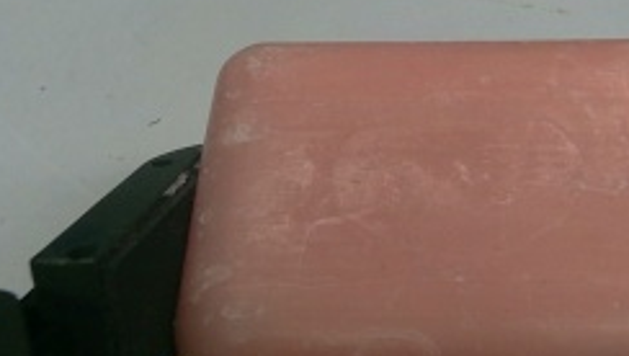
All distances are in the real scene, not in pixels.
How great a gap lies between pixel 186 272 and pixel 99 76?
154 mm

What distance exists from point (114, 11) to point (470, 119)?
186 mm

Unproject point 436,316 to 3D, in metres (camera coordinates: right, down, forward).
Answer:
(0.015, 0.017, 0.068)

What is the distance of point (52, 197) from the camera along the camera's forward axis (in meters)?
0.192

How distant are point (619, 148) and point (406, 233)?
3.2 centimetres

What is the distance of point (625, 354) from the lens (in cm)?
6.3

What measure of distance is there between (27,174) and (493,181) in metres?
0.170

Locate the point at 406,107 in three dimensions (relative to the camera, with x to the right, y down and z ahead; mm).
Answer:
(13, -10, 80)

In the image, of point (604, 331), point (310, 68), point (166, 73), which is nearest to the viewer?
point (604, 331)

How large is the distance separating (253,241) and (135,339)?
0.059 feet

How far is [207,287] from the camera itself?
7.5 centimetres

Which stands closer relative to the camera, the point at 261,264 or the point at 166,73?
the point at 261,264

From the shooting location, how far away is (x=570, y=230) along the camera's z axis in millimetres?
69

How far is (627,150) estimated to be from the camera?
72mm

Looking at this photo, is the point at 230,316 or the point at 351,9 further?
the point at 351,9

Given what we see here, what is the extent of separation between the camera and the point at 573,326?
0.064 metres

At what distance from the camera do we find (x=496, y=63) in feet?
0.265

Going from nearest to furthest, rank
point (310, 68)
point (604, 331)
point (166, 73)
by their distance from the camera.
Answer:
point (604, 331) → point (310, 68) → point (166, 73)

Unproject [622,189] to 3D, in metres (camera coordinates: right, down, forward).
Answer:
(0.041, 0.002, 0.070)

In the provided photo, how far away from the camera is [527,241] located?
0.227 ft

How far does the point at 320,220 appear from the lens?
75 millimetres

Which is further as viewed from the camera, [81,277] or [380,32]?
[380,32]
